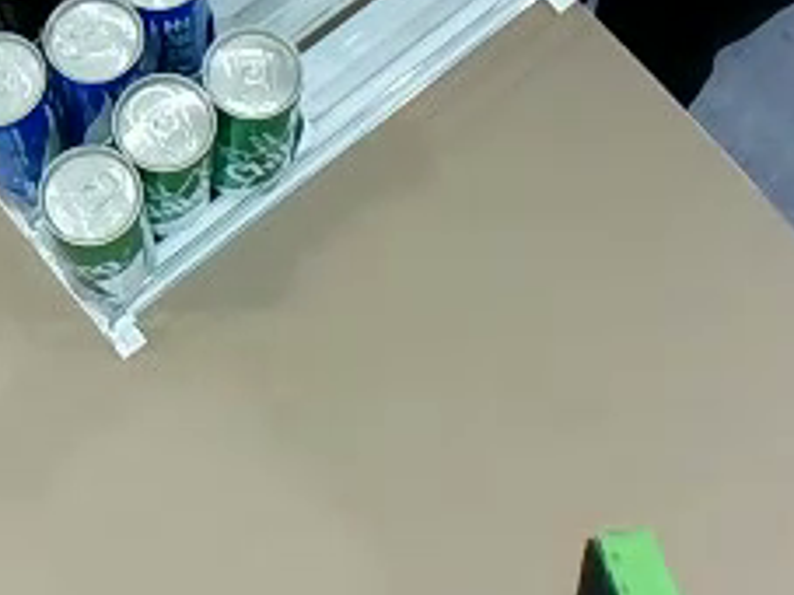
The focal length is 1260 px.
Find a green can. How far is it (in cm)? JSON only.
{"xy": [166, 120], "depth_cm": 62.8}
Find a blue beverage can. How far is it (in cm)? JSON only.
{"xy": [96, 43], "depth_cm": 64.1}
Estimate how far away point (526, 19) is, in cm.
79.6
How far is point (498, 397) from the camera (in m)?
0.72
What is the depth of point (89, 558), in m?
0.70
